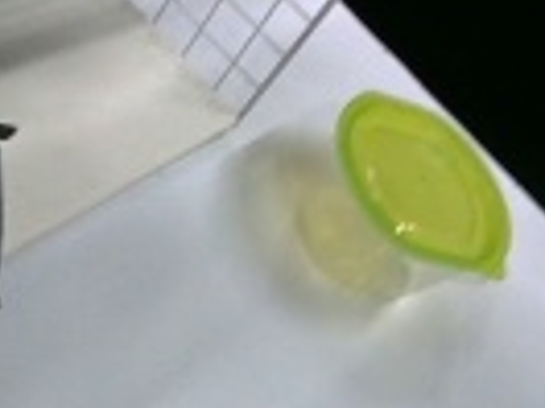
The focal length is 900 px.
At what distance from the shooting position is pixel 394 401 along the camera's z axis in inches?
17.33

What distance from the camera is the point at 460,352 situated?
1.588ft

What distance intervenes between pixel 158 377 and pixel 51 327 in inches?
1.95

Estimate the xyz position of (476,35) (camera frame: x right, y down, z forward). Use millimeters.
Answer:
(275, -233, 1226)

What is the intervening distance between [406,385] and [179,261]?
128mm

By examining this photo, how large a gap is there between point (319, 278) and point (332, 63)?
172mm

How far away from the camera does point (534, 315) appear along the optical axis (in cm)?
53.4

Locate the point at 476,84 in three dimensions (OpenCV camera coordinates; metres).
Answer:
(0.280, -0.168, 1.253)

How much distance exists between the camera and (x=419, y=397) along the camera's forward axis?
0.450m

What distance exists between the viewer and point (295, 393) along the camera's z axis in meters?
0.412

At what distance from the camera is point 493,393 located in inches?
18.86

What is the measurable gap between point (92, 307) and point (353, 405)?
0.131m

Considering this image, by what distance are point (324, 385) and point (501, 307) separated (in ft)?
0.485

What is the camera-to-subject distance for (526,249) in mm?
566

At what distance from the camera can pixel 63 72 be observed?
42.5 cm

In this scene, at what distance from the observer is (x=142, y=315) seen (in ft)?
1.282

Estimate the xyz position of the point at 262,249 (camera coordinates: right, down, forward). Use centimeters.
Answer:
(-0.6, 2.2, 45.0)

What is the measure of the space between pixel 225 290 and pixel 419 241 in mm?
92
